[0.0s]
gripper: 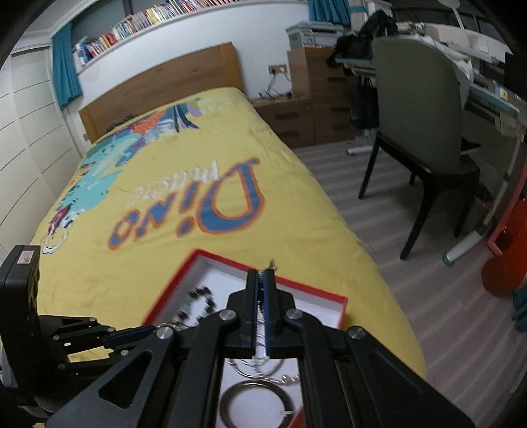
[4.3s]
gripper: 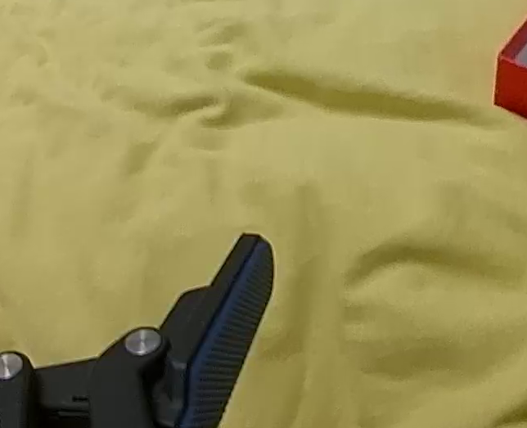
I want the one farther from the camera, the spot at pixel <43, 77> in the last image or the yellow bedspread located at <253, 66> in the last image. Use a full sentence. Between the spot at pixel <43, 77> in the last image and the yellow bedspread located at <253, 66> in the last image, the greater distance from the camera belongs to the spot at pixel <43, 77> in the last image.
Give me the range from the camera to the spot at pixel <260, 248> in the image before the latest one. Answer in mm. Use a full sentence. From where the picture was taken, the spot at pixel <260, 248> in the image before the latest one is about 293 mm away.
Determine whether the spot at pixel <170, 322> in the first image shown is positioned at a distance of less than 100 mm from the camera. No
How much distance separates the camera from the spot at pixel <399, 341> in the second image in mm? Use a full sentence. The spot at pixel <399, 341> in the second image sits 178 mm from the camera.
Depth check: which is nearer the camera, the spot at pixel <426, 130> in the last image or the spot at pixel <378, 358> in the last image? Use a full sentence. For the spot at pixel <426, 130> in the last image versus the spot at pixel <378, 358> in the last image, closer to the camera is the spot at pixel <378, 358> in the last image.
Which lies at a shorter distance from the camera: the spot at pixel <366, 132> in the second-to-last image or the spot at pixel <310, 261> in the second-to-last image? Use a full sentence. Looking at the spot at pixel <366, 132> in the second-to-last image and the spot at pixel <310, 261> in the second-to-last image, what sits nearer the lens is the spot at pixel <310, 261> in the second-to-last image.
